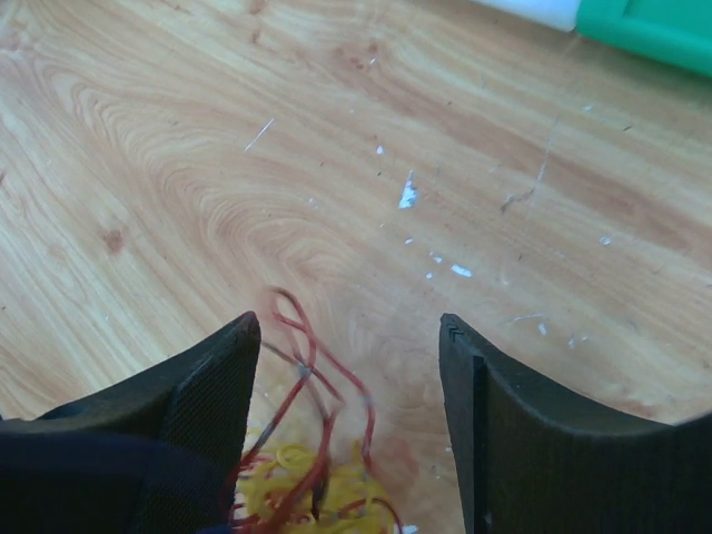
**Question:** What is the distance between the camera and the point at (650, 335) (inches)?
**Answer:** ~6.3 in.

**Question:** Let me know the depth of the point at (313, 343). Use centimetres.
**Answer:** ~20.9 cm.

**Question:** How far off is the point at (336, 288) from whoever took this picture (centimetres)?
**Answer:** ~21.2 cm.

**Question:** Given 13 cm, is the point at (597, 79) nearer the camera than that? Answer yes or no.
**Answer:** No.

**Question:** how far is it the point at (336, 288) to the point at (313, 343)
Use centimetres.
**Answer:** ~2.6 cm.

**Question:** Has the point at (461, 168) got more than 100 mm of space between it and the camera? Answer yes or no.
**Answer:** Yes.

